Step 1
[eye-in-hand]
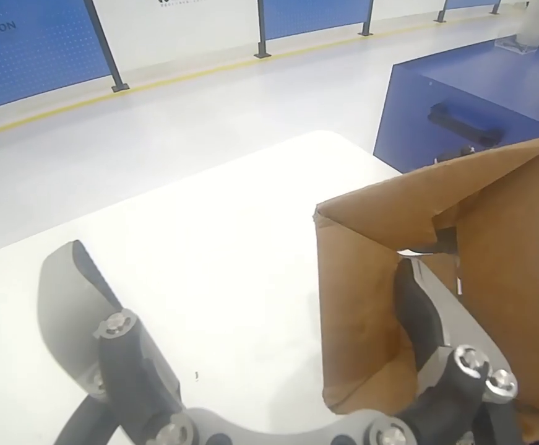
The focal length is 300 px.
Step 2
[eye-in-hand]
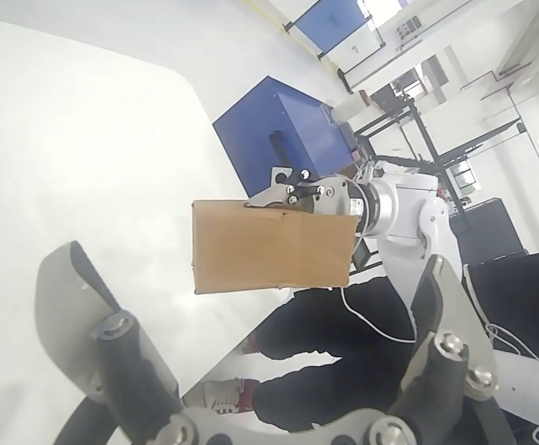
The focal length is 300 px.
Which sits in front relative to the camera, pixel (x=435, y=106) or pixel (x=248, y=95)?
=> Pixel (x=248, y=95), I think.
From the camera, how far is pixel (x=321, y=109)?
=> 3.7 feet, roughly.
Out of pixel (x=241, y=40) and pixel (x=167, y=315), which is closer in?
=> Pixel (x=167, y=315) is closer.
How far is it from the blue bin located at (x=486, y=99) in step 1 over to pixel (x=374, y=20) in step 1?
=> Roughly 12.7 feet.
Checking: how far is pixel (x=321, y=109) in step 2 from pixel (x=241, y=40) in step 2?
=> It's about 8.2 feet.
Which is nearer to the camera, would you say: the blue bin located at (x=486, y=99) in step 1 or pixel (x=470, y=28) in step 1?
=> The blue bin located at (x=486, y=99) in step 1 is closer to the camera.
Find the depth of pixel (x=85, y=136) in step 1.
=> 7.4 feet from the camera.
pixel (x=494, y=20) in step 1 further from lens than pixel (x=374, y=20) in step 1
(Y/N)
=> Y
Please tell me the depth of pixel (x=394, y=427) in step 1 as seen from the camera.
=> Depth: 0.2 feet.
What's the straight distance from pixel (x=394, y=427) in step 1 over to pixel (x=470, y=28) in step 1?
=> I'd say 17.4 feet.
